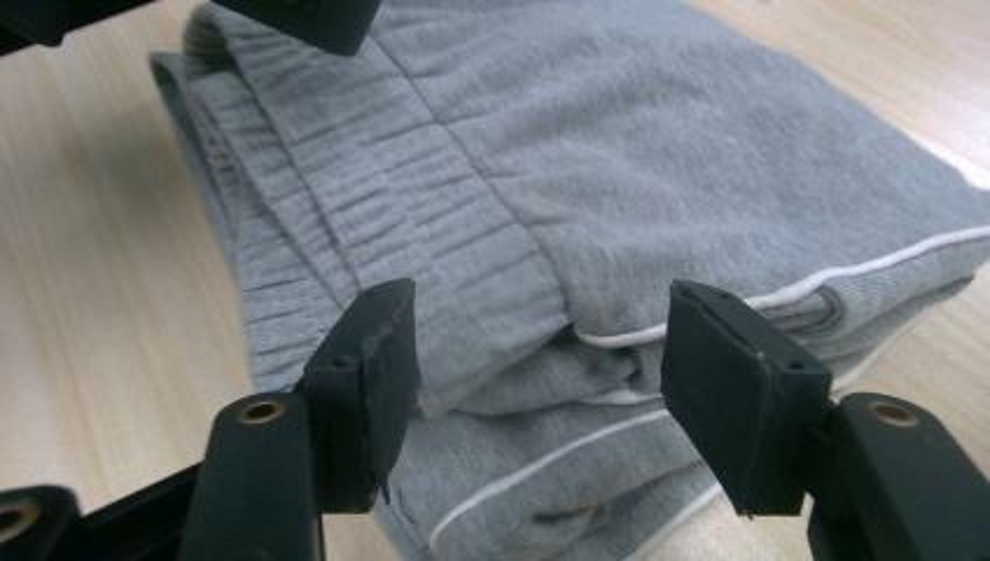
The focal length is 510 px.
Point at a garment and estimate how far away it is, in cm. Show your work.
Location: (652, 141)
Opposite edges: (239, 280), (970, 280)
Size in pixels = 970 - 239 = 731 px
True size ≈ 19.2 cm
Distance = focal length × true size / size in pixels = 510 × 19.2 / 731 = 13.4 cm
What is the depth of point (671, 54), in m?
0.157
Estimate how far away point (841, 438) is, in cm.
6.3
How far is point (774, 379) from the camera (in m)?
0.068
